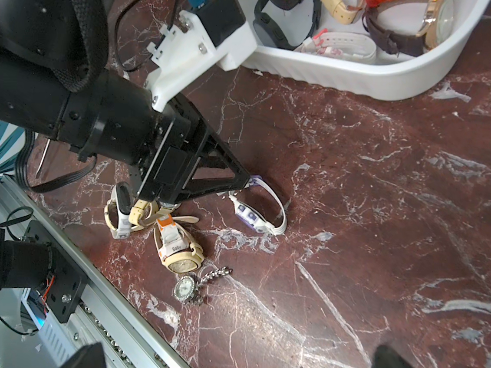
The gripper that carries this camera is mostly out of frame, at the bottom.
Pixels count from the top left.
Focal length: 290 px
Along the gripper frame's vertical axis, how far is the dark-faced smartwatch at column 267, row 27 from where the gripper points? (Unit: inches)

Up by 3.7 in.

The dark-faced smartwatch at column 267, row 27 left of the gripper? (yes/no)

no

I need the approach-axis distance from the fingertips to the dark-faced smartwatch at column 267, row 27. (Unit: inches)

Roughly 9.9 in.

